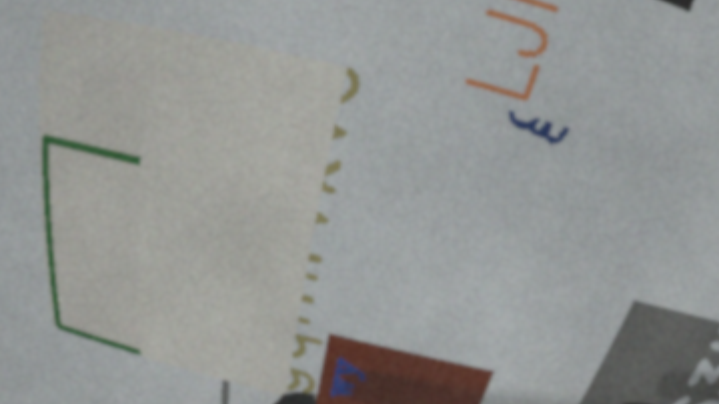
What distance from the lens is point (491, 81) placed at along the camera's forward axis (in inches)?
3.39

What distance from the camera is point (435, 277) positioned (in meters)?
0.101

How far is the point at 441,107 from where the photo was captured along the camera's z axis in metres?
0.089

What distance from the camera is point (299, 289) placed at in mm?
106

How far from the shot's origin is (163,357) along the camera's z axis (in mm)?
118

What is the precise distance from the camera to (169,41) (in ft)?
0.298

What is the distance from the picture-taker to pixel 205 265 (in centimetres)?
10.7

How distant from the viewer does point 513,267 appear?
0.322 ft

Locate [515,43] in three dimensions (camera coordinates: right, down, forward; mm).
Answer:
(22, -23, 83)

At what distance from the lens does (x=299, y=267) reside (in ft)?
0.342
